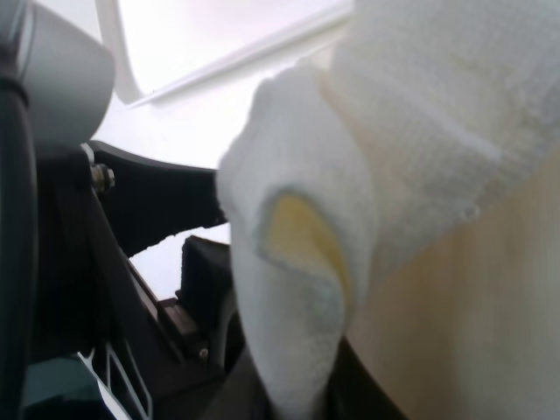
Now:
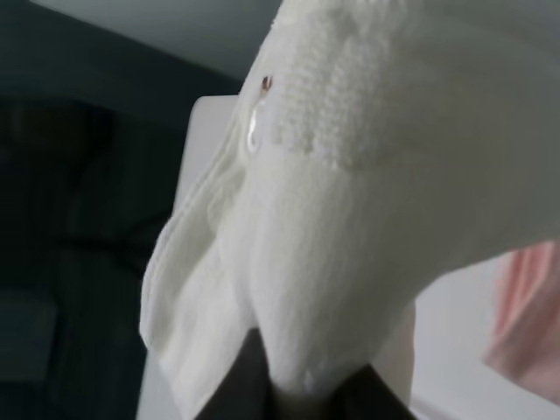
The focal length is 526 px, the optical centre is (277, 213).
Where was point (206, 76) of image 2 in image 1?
out of view
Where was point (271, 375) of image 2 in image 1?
moved
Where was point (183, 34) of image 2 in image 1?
out of view
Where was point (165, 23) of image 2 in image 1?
out of view
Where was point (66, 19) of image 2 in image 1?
out of view
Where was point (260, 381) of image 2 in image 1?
on the gripper
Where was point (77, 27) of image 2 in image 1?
out of view
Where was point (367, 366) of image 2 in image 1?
on the gripper
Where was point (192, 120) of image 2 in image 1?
out of view
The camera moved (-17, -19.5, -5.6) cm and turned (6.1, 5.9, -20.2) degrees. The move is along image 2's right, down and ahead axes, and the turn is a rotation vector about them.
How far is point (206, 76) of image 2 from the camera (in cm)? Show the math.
Same point in image 1: out of view, so can't triangulate
Depth ≈ 81.5 cm
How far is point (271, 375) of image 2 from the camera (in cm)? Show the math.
Same point in image 1: it moved, so can't triangulate
Depth ≈ 9.1 cm
